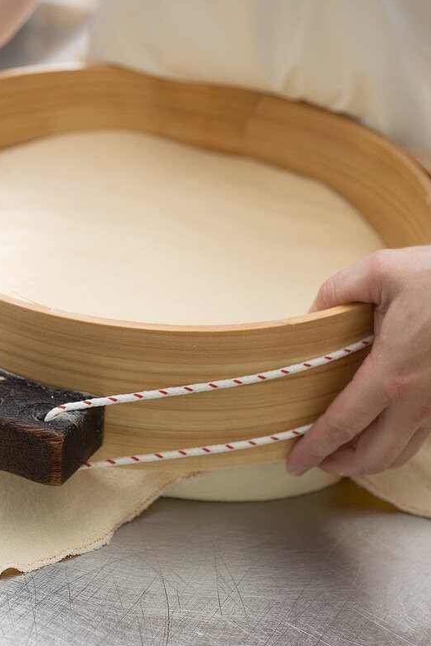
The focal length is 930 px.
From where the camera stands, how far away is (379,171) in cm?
110

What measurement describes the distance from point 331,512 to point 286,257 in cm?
29

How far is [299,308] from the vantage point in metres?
0.93

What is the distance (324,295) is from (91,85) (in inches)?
22.4

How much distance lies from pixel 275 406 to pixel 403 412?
0.36 ft

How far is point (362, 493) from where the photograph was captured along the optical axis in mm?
932

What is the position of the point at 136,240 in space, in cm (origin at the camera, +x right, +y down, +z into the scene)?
(-9, -9, 101)

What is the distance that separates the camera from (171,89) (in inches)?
48.7

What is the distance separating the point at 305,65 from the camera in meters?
1.10

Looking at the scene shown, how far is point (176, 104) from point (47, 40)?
0.72m

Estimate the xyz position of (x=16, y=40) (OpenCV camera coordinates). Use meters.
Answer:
(-0.40, -0.57, 1.84)

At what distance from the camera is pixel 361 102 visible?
1105 mm

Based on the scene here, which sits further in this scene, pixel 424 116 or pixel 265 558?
pixel 424 116

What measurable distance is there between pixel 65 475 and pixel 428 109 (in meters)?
0.61

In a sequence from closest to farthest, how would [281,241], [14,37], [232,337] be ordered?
1. [232,337]
2. [281,241]
3. [14,37]

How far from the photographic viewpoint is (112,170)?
1.16 m

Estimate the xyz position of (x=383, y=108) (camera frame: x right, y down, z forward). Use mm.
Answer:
(196, -250, 1085)

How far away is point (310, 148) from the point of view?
118 centimetres

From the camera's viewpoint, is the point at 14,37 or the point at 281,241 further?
the point at 14,37

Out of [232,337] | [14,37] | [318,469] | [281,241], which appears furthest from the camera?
[14,37]

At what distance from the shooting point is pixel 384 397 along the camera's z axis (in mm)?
779

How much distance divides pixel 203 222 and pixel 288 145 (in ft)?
0.66

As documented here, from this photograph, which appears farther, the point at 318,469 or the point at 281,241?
the point at 281,241
